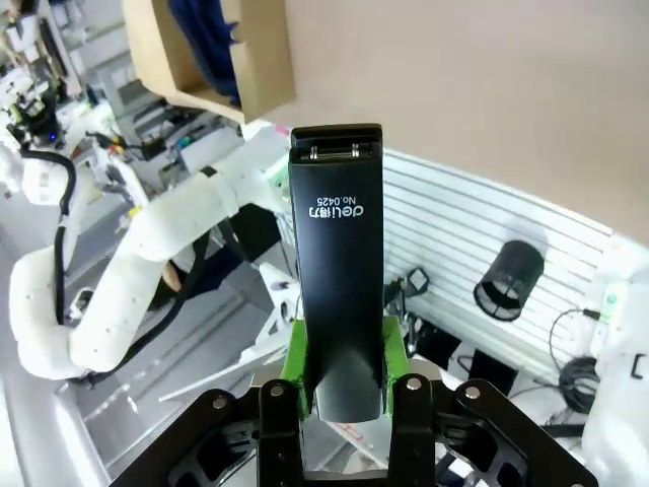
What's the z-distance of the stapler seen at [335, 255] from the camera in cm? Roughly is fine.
11 cm
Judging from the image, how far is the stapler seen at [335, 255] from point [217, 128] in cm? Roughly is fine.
244 cm
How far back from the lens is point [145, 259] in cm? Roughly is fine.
64 cm
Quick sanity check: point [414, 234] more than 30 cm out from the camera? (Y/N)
Y
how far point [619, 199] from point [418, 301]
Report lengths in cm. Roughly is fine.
58 cm
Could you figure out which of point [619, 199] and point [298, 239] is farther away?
Point [619, 199]
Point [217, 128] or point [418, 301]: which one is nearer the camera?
Point [418, 301]
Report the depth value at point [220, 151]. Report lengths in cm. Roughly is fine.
235 cm
